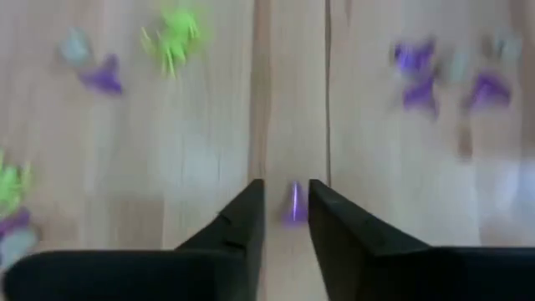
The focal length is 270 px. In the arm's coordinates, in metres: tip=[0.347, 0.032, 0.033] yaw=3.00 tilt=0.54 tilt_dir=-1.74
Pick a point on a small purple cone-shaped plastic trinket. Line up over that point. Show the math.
Small purple cone-shaped plastic trinket: at (296, 217)
Going straight down, the gripper lands at: (284, 195)
Offset right in the picture ≈ 0.007 m
Offset up in the picture ≈ -0.012 m
Picture right, in the arm's axes = (cos(yaw), sin(yaw)) = (cos(3.00), sin(3.00)) = (-0.990, 0.141)
Picture up, in the arm's axes = (-sin(yaw), cos(yaw)) = (-0.141, -0.990)
Move = offset right × picture right + offset up × picture up = 0.007 × (-0.990, 0.141) + (-0.012) × (-0.141, -0.990) = (-0.005, 0.013) m
Target = tip + move = (0.347, 0.032) + (-0.005, 0.013) = (0.342, 0.045) m
Length of the move = √((-0.005)² + 0.013²) = 0.014 m
Lined up before the move (within 0.02 m)? 0.014 < 0.02, so yes
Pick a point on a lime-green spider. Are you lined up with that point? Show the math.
Lime-green spider: at (177, 37)
Going straight down, the gripper lands at: (284, 195)
Offset right in the picture ≈ -0.060 m
Offset up in the picture ≈ 0.086 m
Picture right, in the arm's axes = (cos(yaw), sin(yaw)) = (cos(3.00), sin(3.00)) = (-0.990, 0.141)
Picture up, in the arm's axes = (-sin(yaw), cos(yaw)) = (-0.141, -0.990)
Move = offset right × picture right + offset up × picture up = -0.060 × (-0.990, 0.141) + 0.086 × (-0.141, -0.990) = (0.047, -0.094) m
Target = tip + move = (0.347, 0.032) + (0.047, -0.094) = (0.394, -0.062) m
Length of the move = √(0.047² + (-0.094)²) = 0.105 m
Lined up (within 0.02 m)? 0.105 ≥ 0.02, so no
